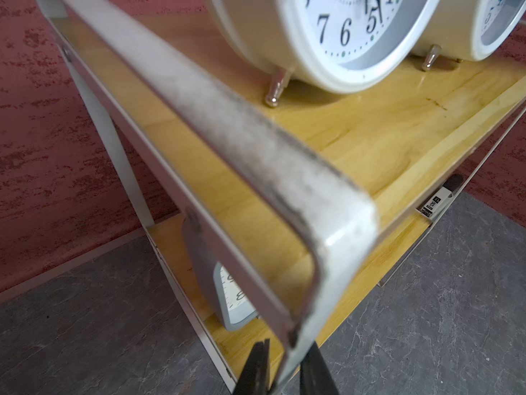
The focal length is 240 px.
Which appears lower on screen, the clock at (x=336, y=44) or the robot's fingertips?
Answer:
the robot's fingertips
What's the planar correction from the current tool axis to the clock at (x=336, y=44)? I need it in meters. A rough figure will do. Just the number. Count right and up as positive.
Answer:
[+0.02, +0.10]
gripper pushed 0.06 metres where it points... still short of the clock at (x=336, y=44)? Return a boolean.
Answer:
false
